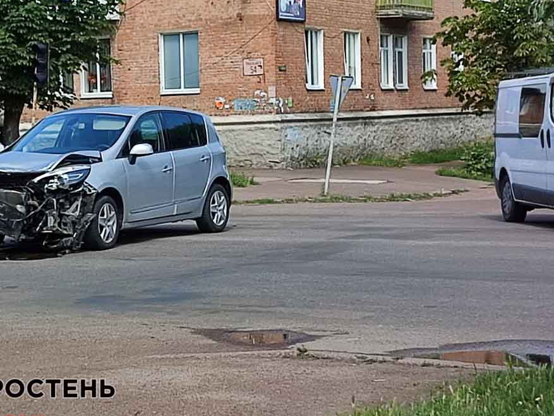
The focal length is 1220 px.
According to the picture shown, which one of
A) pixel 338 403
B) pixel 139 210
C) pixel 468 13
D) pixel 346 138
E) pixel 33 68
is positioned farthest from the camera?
pixel 468 13

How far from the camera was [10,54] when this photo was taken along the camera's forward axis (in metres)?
28.9

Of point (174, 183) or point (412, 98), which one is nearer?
point (174, 183)

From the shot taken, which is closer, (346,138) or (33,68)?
(33,68)

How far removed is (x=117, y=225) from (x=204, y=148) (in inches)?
91.5

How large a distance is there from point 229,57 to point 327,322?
25291mm

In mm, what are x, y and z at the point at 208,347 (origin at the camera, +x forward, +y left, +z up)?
(8286, 466, -943)

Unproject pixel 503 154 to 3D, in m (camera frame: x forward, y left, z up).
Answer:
(18.92, -3.51, 0.83)

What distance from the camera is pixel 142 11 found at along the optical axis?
117 ft

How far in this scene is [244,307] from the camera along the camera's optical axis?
32.9 feet

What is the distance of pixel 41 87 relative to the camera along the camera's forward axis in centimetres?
2631

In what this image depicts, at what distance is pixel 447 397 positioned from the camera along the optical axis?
20.4 feet

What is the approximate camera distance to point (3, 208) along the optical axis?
45.5ft

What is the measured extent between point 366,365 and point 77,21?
23692mm

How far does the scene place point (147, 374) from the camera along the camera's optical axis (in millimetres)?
7346

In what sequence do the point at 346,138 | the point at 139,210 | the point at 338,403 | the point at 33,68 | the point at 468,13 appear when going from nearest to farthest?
the point at 338,403
the point at 139,210
the point at 33,68
the point at 346,138
the point at 468,13

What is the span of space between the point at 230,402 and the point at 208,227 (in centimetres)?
1024

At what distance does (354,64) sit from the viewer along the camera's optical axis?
123ft

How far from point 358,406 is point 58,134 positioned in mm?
9620

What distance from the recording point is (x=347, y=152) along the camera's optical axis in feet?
120

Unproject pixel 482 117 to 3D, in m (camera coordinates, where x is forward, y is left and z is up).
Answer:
(45.33, -7.66, 3.37)

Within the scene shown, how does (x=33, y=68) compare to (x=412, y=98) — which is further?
(x=412, y=98)

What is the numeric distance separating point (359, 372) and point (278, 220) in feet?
39.7
